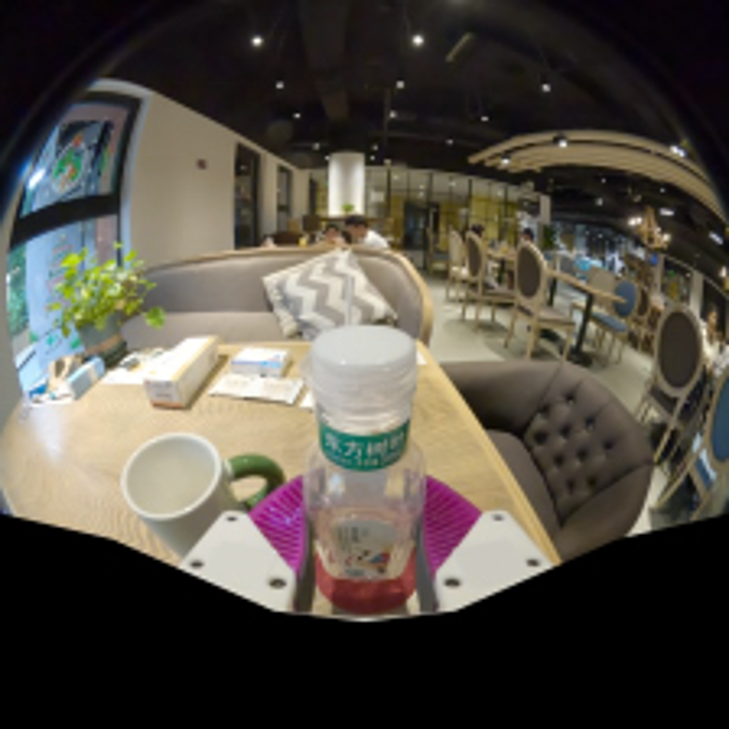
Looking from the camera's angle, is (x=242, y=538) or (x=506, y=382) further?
(x=506, y=382)

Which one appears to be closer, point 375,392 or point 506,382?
point 375,392

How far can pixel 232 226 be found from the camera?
9.861 feet

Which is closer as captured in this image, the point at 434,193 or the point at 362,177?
the point at 362,177

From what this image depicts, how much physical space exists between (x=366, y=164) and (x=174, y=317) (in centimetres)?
528.9

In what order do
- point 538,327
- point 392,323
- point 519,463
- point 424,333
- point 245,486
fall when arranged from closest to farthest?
point 245,486, point 519,463, point 424,333, point 392,323, point 538,327

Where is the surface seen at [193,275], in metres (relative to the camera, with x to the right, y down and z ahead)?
(-0.962, -0.498, 1.331)

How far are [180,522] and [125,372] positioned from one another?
513 mm

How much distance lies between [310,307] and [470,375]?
71.2 cm

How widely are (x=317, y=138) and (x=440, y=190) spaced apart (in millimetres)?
2857

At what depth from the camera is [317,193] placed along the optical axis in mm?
5445

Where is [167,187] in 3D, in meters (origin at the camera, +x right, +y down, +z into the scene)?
(-1.626, -1.454, 1.530)

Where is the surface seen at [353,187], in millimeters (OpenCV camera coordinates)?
(-212, -3135, 4359)

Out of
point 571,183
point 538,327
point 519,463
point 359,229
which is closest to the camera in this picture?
point 519,463

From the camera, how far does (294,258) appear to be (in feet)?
4.498

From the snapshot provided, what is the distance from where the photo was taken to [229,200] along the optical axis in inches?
108.49

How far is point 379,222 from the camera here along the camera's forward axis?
518.3 cm

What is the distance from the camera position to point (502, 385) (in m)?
0.701

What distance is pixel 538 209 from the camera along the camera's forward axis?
193.94 inches

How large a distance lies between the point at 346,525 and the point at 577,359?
291.3 cm

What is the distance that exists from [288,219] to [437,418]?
590.7 cm

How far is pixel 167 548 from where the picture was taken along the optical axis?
0.168 metres

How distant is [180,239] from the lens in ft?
6.408
